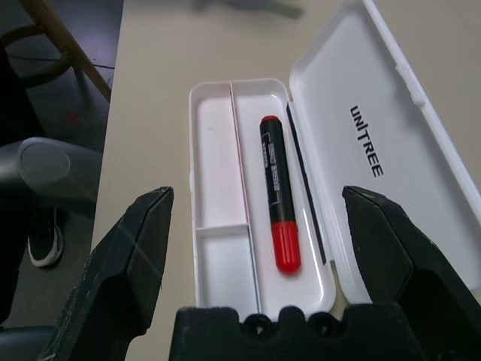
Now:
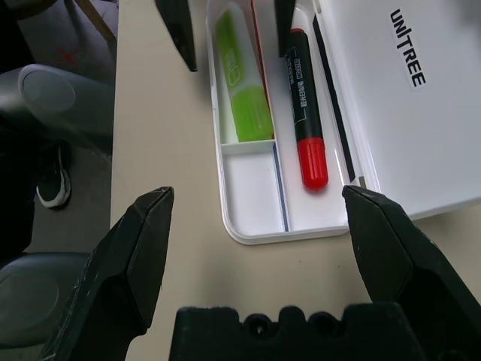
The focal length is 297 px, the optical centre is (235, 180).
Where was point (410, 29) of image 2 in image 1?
[367, 124]
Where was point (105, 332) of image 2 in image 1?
on the gripper
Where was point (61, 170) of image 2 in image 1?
[55, 227]
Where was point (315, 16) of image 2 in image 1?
[287, 105]
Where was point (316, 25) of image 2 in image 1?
[288, 112]
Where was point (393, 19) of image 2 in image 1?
[353, 114]
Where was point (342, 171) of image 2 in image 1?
[315, 256]
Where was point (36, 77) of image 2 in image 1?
[34, 149]
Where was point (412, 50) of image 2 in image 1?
[370, 143]
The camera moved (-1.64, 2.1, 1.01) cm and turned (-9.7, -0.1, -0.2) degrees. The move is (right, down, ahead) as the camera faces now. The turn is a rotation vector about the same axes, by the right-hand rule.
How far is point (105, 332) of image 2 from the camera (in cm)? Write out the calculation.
Match in image 1: it moves with the camera, so can't triangulate
Estimated depth ≈ 7.1 cm
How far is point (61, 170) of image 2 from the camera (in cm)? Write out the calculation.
Match in image 1: (55, 227)
Lens distortion: small
Without the rotation = (55, 227) rotated by (9.7, 0.1, 0.2) degrees = (58, 176)
Parallax in y = 176 − 170 = 6 px, too small to triangulate
Estimated depth ≈ 95.5 cm
